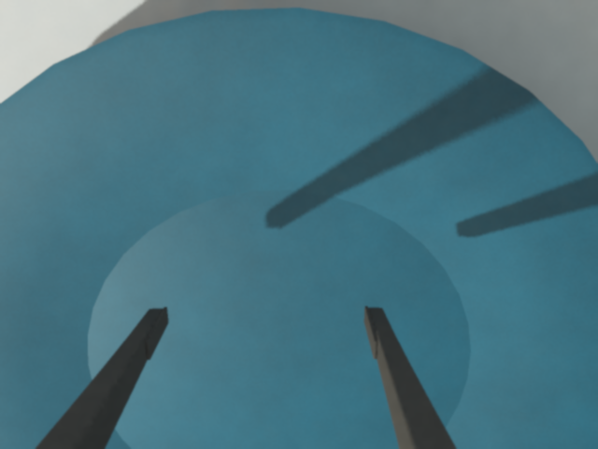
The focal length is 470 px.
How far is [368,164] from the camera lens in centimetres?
15.1

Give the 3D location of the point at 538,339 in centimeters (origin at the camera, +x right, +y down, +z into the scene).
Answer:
(8.8, 4.2, 17.3)

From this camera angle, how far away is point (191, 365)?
0.603 feet

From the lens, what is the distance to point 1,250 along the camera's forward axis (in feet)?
0.503

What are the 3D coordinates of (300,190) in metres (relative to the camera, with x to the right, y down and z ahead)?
(0.000, -0.011, 0.158)

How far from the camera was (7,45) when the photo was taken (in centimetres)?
14.5

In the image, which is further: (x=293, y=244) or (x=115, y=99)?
(x=293, y=244)

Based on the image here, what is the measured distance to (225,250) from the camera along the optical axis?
6.54 inches

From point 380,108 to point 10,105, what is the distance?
0.103m

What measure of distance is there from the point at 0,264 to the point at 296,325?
103 mm

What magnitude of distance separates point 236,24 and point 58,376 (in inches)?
5.73

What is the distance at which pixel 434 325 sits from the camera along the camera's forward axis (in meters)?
0.179

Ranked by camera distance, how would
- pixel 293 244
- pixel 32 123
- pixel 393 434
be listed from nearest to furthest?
pixel 32 123, pixel 293 244, pixel 393 434

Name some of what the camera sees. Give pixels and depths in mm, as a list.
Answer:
- plate (291, 237): 165 mm

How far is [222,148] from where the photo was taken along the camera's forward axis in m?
0.148

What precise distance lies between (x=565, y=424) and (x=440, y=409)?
0.046 m

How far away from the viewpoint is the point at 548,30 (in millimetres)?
145

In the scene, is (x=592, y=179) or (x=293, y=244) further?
(x=293, y=244)
